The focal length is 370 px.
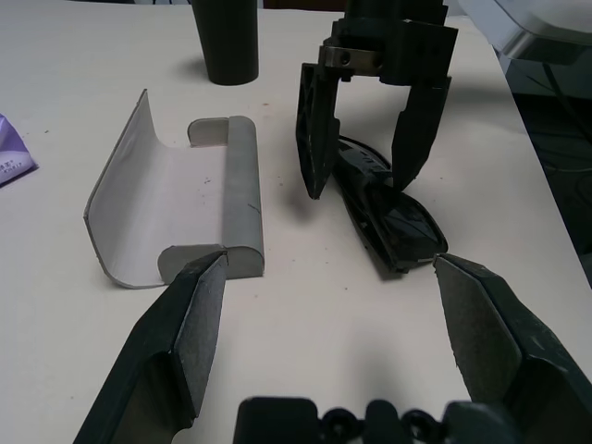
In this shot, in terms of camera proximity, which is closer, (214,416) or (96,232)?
(214,416)

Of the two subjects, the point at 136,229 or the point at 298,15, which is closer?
the point at 136,229

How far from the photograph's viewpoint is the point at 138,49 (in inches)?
20.53

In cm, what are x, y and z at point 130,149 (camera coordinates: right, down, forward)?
(-11.0, -4.9, 23.8)

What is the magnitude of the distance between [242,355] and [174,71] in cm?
40.0

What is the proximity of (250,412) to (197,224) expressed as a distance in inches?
7.55

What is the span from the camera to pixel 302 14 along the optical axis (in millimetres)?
655

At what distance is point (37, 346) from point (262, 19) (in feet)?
2.029

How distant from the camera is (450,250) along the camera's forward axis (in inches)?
8.52

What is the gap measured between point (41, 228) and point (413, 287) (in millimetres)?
240

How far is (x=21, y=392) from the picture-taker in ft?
0.522

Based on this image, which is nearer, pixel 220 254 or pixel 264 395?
pixel 220 254

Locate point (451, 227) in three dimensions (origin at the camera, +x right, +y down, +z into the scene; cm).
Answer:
(9.8, 0.2, 23.2)

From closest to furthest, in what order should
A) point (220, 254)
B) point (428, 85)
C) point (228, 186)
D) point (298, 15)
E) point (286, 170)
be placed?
point (220, 254)
point (428, 85)
point (228, 186)
point (286, 170)
point (298, 15)

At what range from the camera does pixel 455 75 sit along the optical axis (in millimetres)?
420

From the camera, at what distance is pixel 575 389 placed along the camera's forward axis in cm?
6.4

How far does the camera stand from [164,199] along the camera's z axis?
0.262 metres

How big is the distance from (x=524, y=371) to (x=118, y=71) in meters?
0.519

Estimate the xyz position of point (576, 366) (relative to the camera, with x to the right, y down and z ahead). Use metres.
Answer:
(0.053, 0.027, 0.068)

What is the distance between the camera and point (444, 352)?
0.168 metres

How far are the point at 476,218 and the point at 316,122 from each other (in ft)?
0.407

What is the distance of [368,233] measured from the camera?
222mm

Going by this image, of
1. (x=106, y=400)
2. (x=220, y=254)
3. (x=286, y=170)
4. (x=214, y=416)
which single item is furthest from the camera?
(x=286, y=170)
